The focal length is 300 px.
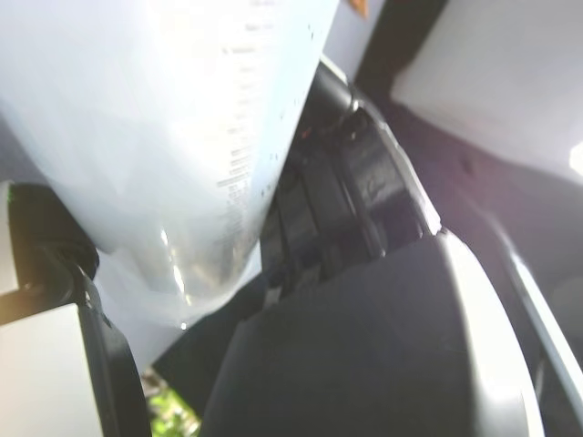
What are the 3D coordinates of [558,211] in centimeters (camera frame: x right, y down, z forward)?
(42.4, -3.5, 50.9)

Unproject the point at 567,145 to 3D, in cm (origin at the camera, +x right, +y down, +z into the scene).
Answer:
(37.2, -12.7, 42.8)

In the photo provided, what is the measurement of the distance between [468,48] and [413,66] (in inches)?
3.34

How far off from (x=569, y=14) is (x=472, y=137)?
0.630 feet

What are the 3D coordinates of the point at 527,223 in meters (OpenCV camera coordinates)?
(0.403, -0.016, 0.557)

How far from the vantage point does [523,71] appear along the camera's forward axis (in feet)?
1.282

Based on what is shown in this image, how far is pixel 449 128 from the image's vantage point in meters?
0.507

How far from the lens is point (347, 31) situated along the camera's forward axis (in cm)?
28.7

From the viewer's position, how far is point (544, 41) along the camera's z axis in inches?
14.05

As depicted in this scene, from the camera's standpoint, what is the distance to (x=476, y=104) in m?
0.454

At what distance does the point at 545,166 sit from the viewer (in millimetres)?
467

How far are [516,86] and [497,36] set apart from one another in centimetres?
7.3

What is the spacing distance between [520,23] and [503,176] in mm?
237

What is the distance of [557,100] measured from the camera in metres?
0.395

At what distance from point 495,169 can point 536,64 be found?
0.178 meters

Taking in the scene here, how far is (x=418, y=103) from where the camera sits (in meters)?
0.505

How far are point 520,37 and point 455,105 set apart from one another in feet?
0.388

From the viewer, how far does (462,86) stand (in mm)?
447
